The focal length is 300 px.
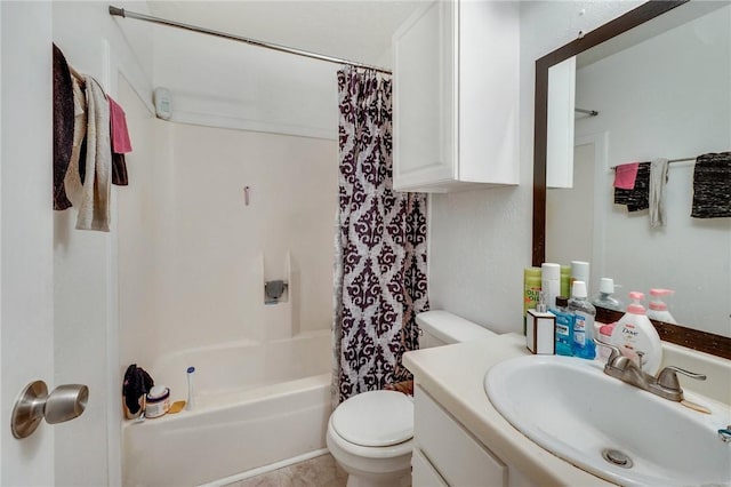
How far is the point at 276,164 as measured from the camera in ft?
7.32

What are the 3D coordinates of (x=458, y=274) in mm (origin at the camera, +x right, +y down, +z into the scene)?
(465, 157, 1500)

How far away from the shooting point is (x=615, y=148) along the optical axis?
0.87m

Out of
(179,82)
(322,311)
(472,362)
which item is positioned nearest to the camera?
(472,362)

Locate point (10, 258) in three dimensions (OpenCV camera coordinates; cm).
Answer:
(-46, 2, 39)

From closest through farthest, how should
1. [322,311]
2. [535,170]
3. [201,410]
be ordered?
[535,170], [201,410], [322,311]

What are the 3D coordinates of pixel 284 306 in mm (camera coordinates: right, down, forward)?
(-598, 471, 2232)

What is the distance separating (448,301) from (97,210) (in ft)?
4.84

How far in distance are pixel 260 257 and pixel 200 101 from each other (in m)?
1.12

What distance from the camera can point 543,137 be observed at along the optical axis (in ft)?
3.48

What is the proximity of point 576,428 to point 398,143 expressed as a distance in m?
1.16

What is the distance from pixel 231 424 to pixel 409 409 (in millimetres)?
864

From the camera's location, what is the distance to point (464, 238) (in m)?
1.46

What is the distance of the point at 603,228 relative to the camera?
0.91m

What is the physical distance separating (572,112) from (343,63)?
1.07 metres

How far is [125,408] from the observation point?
1.34 meters

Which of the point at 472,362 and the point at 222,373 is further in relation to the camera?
the point at 222,373

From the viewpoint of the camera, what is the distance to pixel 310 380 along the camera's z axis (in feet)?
5.52

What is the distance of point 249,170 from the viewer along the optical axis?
216cm

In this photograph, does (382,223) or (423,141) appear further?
(382,223)

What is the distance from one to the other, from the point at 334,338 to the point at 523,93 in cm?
141

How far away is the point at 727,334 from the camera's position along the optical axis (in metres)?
0.68

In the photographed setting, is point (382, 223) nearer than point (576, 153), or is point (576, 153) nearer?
point (576, 153)
